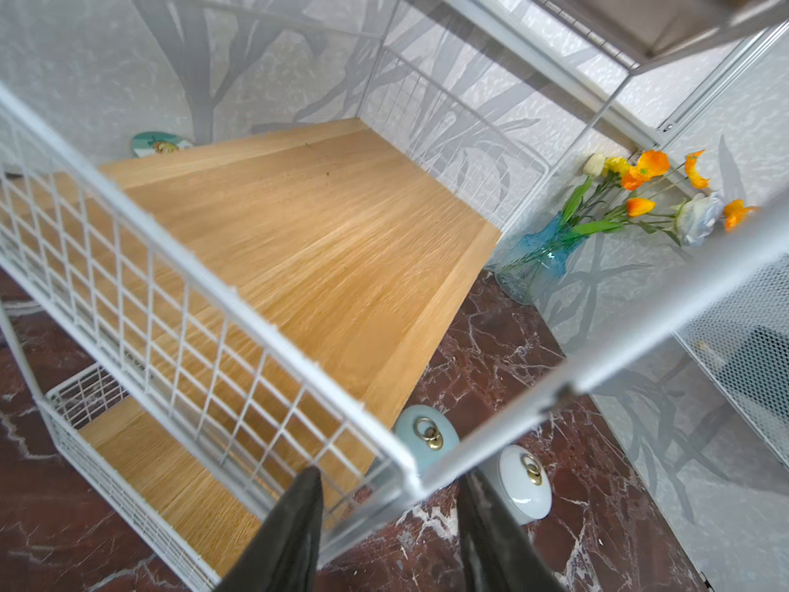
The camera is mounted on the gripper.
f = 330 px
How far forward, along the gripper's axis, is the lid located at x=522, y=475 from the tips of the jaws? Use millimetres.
Roughly 186 millimetres ahead of the tips.
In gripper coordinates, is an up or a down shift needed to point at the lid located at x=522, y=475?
It's down.
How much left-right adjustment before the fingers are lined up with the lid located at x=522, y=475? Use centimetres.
Should be 14.9 centimetres right.
